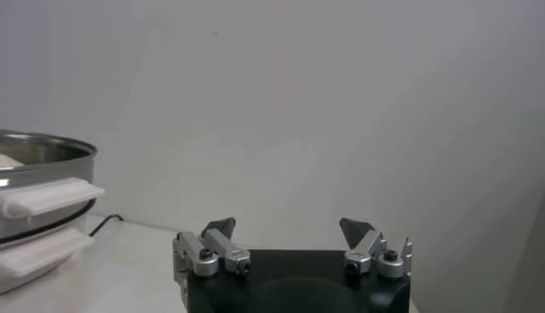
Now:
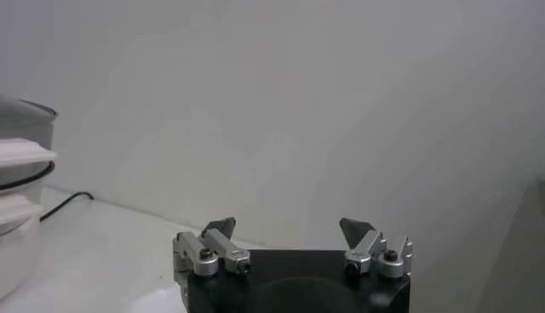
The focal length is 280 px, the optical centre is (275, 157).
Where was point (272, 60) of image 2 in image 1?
[285, 79]
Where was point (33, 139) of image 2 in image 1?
[82, 177]
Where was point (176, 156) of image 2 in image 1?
[199, 175]
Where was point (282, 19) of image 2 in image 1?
[292, 39]
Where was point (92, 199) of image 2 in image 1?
[122, 221]
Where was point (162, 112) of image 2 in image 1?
[183, 135]
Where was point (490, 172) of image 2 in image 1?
[508, 172]
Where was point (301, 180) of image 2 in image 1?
[320, 191]
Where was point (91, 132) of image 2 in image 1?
[118, 157]
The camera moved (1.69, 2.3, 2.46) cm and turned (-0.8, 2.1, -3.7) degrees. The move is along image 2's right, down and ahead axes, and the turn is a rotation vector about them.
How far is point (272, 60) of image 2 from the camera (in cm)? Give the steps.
In image 1: (285, 79)
Lens distortion: small
With the camera's turn undone = (285, 79) rotated by (0.8, -2.1, 3.7) degrees = (280, 75)
Disparity in y = 75 - 60 = 15 px
Pixels from centre = 75 - 157 = -82 px
Depth = (focal length * move down - pixels from centre * move ahead) / disparity = (280 * 2.3 - (-82) * 2.46) / 15 = (644 - (-201.72)) / 15 = 845.72 / 15 = 56.4 cm
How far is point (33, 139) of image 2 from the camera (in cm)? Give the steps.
In image 1: (82, 177)
Lens distortion: small
With the camera's turn undone = (82, 177) rotated by (0.8, -2.1, 3.7) degrees = (66, 160)
Disparity in x = 66 - 33 = 33 px
Pixels from centre = 66 - 275 = -209 px
Depth = (focal length * move right - pixels from centre * move ahead) / disparity = (280 * 1.69 - (-209) * 2.46) / 33 = (473.2 - (-514.14)) / 33 = 987.34 / 33 = 29.9 cm
